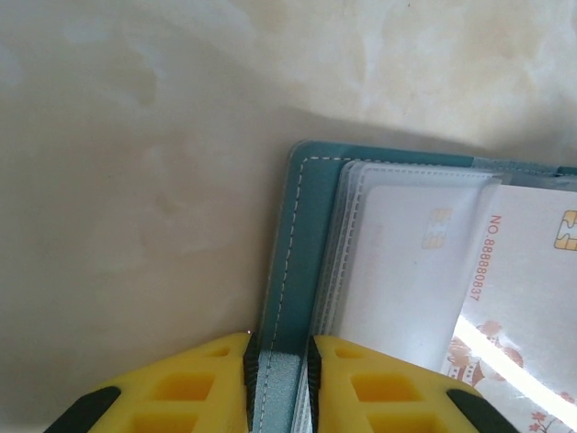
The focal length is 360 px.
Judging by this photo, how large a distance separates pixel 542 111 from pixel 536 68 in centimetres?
1.5

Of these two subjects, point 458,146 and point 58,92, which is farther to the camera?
point 458,146

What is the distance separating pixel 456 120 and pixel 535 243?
0.047 meters

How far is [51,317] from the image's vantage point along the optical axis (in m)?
0.072

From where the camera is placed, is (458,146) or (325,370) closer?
(325,370)

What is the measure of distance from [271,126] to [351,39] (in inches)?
1.05

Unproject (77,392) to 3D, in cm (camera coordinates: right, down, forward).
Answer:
(-4.7, 3.9, 7.9)

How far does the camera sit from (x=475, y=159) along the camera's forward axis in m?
0.105

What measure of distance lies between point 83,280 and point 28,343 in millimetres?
17

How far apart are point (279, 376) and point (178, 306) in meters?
0.033

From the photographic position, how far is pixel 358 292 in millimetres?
91

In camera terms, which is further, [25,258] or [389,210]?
[389,210]

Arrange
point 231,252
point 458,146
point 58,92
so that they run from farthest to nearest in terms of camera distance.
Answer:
1. point 458,146
2. point 231,252
3. point 58,92

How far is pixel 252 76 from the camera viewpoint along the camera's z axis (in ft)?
0.245

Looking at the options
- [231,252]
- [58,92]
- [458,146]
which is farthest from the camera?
[458,146]

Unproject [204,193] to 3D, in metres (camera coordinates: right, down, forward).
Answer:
(-0.018, -0.005, 0.078)

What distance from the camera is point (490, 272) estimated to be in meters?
0.111

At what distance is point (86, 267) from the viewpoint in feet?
0.236

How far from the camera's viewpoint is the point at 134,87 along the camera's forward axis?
6.6 centimetres

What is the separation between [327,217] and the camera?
0.085 metres

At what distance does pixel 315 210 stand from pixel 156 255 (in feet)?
0.120

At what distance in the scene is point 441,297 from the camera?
10.6 centimetres

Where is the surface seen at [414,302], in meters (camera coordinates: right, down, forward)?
(0.035, 0.024, 0.102)
